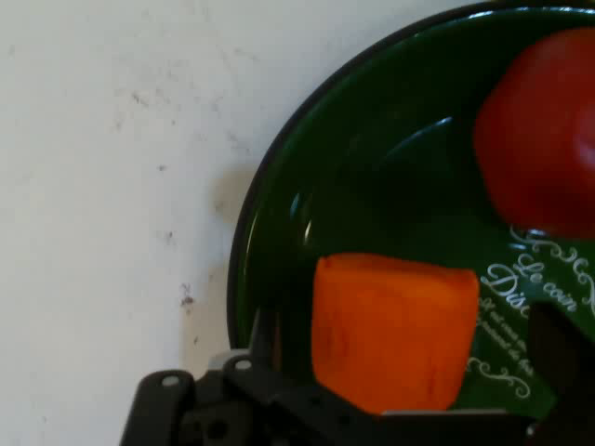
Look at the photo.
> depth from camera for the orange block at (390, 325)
About 18.4 cm
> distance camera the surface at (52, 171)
About 27.0 cm
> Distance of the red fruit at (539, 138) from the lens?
About 18.6 cm
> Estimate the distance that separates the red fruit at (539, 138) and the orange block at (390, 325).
About 7.8 cm
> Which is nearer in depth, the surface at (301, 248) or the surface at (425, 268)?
The surface at (425, 268)
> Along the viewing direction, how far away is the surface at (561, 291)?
About 23.0 cm
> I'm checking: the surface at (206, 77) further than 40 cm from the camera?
No
